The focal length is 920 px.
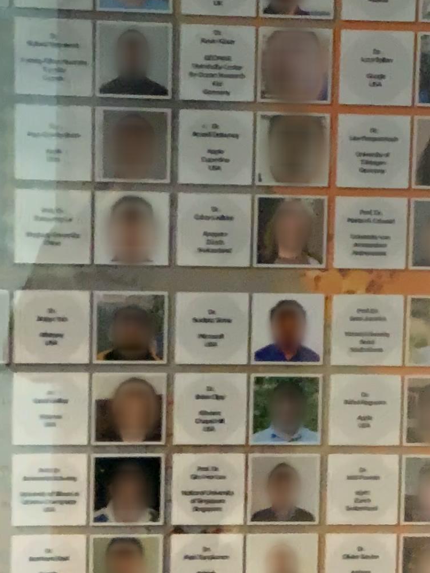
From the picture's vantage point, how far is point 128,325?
2.95ft

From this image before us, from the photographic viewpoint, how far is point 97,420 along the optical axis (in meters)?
0.92

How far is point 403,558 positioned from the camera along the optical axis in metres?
0.93

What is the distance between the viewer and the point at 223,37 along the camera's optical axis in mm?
859

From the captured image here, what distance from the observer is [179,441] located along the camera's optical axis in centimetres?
92

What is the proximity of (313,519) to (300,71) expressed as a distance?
1.44 ft

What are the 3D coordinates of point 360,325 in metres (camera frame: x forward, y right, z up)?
(0.90, 0.14, -0.04)

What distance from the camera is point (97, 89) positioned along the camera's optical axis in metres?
0.87

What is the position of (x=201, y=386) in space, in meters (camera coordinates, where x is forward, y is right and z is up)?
(0.91, -0.01, -0.10)

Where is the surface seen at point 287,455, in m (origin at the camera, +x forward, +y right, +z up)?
(0.92, 0.07, -0.16)

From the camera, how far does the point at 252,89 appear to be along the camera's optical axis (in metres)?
0.87

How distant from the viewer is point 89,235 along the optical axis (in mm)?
888

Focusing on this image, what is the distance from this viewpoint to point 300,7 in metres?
0.85
